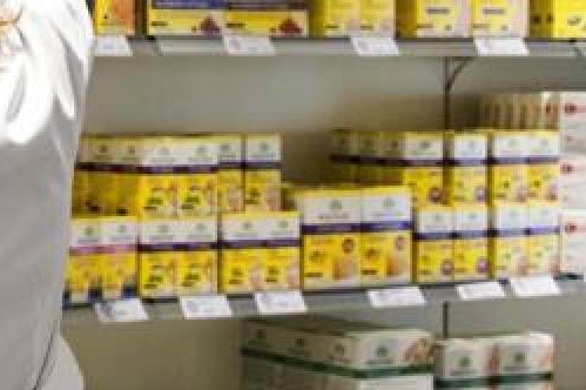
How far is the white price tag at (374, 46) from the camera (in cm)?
433.2
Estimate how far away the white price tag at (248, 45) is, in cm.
418.0
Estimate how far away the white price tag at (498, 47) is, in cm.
446.1
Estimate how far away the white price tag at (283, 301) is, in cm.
418.4
